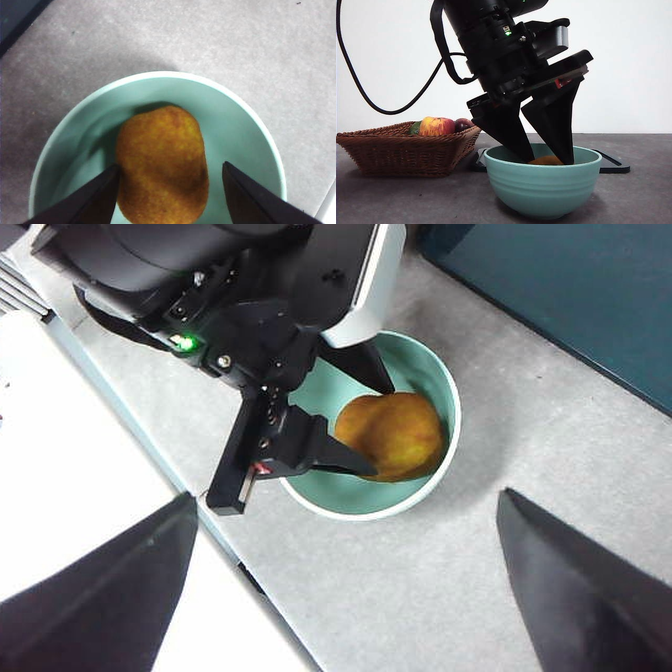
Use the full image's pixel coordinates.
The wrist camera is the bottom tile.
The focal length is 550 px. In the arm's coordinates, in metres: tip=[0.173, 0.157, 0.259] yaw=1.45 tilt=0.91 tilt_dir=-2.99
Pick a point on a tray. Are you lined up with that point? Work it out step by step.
Tray: pixel (597, 252)
Going straight down, the gripper lands at: (477, 612)
Offset right in the picture ≈ 0.107 m
Offset up in the picture ≈ 0.225 m
Picture right, in the arm's axes = (cos(yaw), sin(yaw)) = (cos(1.45), sin(1.45)) = (0.121, 0.993)
Picture up, in the arm's axes = (-sin(yaw), cos(yaw)) = (-0.993, 0.121)
Move = offset right * picture right + offset up * picture up = 0.107 * (0.121, 0.993) + 0.225 * (-0.993, 0.121) = (-0.210, 0.133) m
New position = tip + move = (0.173, 0.157) + (-0.210, 0.133) = (-0.037, 0.290) m
Distance to move = sqrt((-0.210)^2 + 0.133^2) = 0.249 m
Lined up (within 0.02 m)? 0.249 >= 0.02, so no
